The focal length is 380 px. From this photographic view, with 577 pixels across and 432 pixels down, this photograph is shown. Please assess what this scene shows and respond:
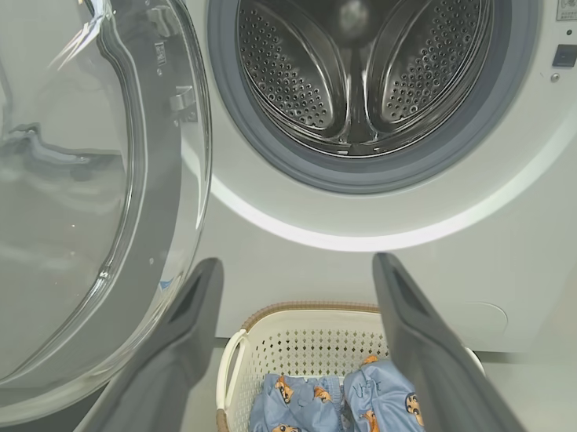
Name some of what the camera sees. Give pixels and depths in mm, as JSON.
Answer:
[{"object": "light blue printed clothes", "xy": [336, 422], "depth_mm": 455}, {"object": "white washing machine", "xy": [494, 220], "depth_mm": 470}, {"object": "cream basket", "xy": [290, 328], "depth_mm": 552}]

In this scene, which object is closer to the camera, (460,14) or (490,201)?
(460,14)

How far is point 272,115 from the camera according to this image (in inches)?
18.38

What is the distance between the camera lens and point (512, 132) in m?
0.435

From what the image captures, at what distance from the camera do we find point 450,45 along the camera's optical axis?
0.415 meters

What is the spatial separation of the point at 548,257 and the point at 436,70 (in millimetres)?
281

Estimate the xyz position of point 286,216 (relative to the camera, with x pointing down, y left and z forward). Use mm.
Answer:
(1, 2, 514)

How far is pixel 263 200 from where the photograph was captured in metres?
0.506

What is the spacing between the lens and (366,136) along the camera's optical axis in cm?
47.9

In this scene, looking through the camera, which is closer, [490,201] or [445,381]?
[445,381]

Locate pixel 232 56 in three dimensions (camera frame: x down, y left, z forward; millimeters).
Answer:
(-172, 60, 420)

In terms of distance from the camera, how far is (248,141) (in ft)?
1.526

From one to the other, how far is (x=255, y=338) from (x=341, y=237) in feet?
0.589

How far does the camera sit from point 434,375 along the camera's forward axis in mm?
74

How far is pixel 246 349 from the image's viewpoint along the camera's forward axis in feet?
1.632

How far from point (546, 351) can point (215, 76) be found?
67.2cm

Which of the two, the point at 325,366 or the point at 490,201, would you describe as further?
the point at 325,366

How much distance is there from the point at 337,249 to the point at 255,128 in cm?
18.9
